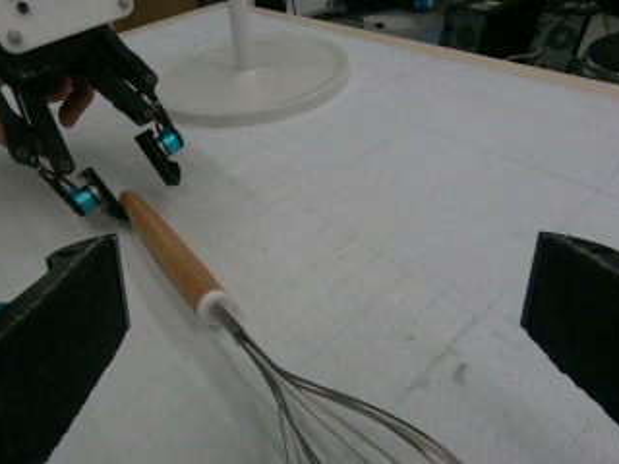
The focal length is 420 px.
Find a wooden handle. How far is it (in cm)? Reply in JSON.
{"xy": [194, 283], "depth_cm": 20.1}
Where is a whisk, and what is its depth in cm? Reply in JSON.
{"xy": [337, 428], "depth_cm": 16.4}
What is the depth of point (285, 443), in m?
0.162
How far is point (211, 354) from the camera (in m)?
0.195
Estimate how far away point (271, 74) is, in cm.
40.9
